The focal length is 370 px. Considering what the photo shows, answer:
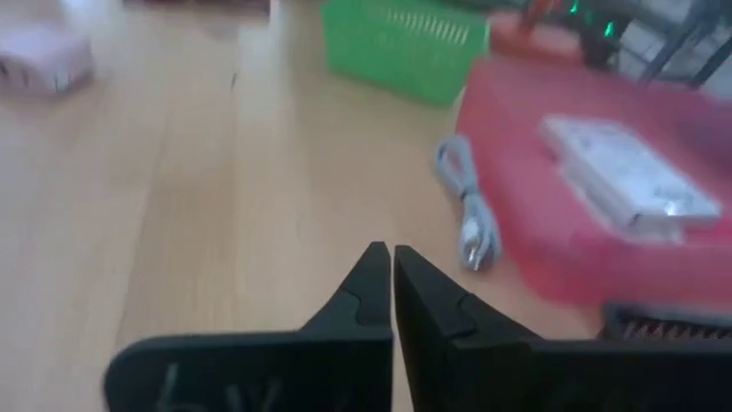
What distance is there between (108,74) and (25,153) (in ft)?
0.32

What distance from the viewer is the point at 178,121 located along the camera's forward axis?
25.6 cm

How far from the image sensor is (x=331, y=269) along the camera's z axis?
0.20 meters

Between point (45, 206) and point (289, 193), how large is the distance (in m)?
0.12

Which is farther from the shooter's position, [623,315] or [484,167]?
[484,167]

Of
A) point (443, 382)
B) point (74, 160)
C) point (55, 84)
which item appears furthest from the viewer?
point (55, 84)

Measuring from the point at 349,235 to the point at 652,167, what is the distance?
247mm

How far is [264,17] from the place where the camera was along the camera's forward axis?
1.362 ft

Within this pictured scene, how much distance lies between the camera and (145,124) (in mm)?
247

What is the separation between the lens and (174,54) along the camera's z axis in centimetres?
31.9

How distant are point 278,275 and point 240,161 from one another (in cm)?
9.1

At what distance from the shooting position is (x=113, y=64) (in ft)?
0.95

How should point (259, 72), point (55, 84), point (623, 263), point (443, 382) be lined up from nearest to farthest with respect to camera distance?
point (443, 382), point (623, 263), point (55, 84), point (259, 72)

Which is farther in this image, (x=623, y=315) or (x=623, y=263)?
(x=623, y=263)

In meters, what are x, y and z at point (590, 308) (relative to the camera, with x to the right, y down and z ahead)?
(0.132, 0.060, 0.215)

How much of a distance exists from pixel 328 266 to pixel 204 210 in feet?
0.25

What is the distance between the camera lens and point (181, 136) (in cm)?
24.6

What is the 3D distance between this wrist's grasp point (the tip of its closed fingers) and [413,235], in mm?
119

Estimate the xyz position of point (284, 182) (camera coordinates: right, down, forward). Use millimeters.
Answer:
(-51, -15, 235)

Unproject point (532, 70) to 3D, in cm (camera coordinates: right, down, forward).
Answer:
(13.5, -10.9, 29.8)

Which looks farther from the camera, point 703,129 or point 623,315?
point 703,129

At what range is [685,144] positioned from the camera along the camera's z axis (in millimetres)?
355

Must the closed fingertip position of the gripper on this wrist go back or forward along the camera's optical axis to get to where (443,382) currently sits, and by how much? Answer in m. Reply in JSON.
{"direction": "back", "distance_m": 0.044}

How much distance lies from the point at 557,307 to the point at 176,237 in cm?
21.2

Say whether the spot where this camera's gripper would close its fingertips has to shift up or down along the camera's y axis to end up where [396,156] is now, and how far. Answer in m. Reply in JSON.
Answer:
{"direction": "up", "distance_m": 0.056}

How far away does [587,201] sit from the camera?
0.860ft

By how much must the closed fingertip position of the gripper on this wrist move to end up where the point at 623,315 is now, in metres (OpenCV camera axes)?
(0.095, 0.026, 0.041)
